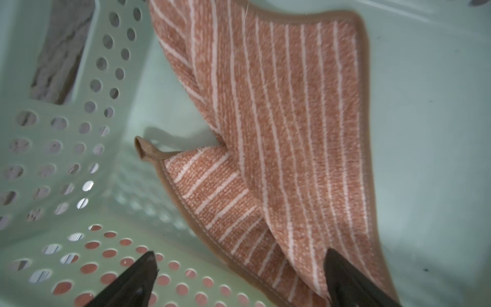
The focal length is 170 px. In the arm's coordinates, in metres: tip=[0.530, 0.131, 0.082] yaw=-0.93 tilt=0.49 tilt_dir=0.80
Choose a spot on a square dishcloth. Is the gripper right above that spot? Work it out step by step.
Square dishcloth: pixel (278, 119)
Going straight down, the gripper lands at: (247, 222)
Error right in the image ~ 0.026 m
Error up in the image ~ 0.079 m
Image right, in the arm's axes = (cos(yaw), sin(yaw)) = (cos(-0.93), sin(-0.93)) = (0.598, -0.802)
Image up, in the arm's axes = (-sin(yaw), cos(yaw)) = (0.802, 0.598)
Move = error right * image right + error up * image up = 0.026 * (0.598, -0.802) + 0.079 * (0.802, 0.598) = (0.079, 0.026) m
New position = tip + move = (0.530, 0.131) + (0.079, 0.026) = (0.609, 0.157) m
Distance to move = sqrt(0.079**2 + 0.026**2) = 0.083 m
Lined up (within 0.02 m)? 0.083 >= 0.02, so no
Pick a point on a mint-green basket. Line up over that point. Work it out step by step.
Mint-green basket: pixel (66, 164)
Going straight down, the gripper lands at: (247, 222)
Error right in the image ~ -0.131 m
Error up in the image ~ 0.045 m
Image right, in the arm's axes = (cos(yaw), sin(yaw)) = (cos(-0.93), sin(-0.93)) = (0.598, -0.802)
Image up, in the arm's axes = (-sin(yaw), cos(yaw)) = (0.802, 0.598)
Move = error right * image right + error up * image up = -0.131 * (0.598, -0.802) + 0.045 * (0.802, 0.598) = (-0.042, 0.132) m
New position = tip + move = (0.530, 0.131) + (-0.042, 0.132) = (0.488, 0.263) m
Distance to move = sqrt((-0.042)**2 + 0.132**2) = 0.139 m
Lined up before moving (within 0.02 m)? 0.139 >= 0.02, so no
